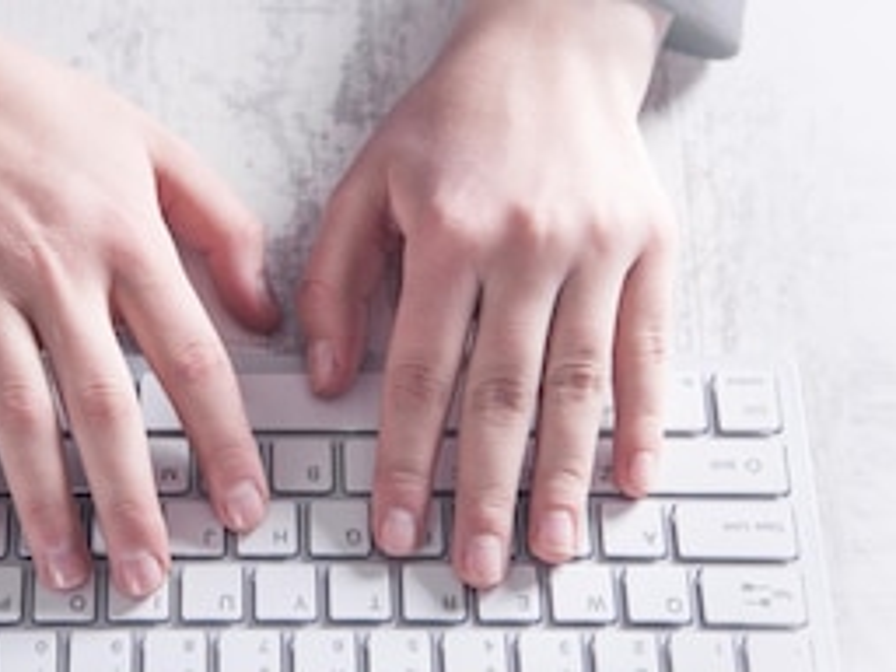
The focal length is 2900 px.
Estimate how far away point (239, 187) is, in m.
0.829
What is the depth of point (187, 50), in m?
0.853
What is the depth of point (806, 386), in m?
0.819
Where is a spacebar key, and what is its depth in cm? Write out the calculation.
Location: (278, 404)
Edges: (141, 404), (376, 407)
Size in pixels = √((376 - 141)² + (407 - 404)²) = 235 px
True size ≈ 6.3 cm
Depth = focal length · true size / size in pixels = 2900 · 6.3 / 235 = 77.7 cm
